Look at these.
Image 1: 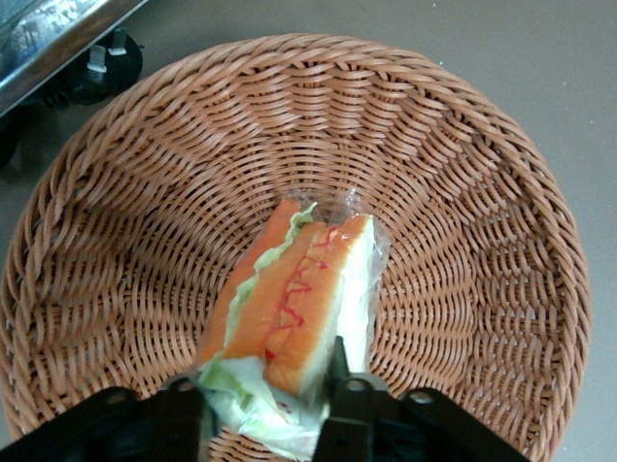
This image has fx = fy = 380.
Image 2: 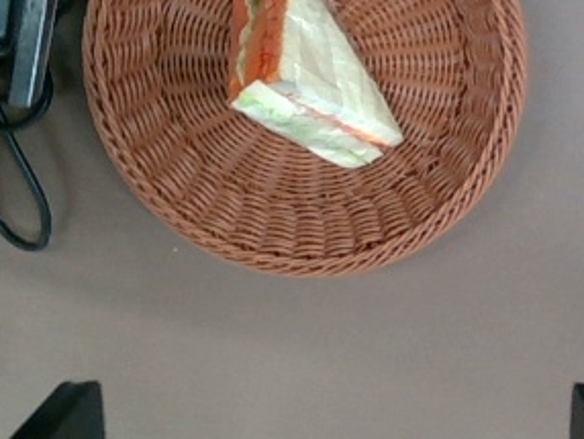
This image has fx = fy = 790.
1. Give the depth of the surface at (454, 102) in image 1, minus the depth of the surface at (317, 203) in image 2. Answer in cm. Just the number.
-40.8
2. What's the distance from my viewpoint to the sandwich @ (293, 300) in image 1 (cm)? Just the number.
13.9
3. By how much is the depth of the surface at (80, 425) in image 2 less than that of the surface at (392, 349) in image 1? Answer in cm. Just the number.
8.4
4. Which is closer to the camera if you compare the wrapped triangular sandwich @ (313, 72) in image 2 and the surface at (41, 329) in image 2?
wrapped triangular sandwich @ (313, 72) in image 2
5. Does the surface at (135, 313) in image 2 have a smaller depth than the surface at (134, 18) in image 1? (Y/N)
N.
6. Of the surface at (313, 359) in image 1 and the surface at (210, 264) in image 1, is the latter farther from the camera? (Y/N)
Y.
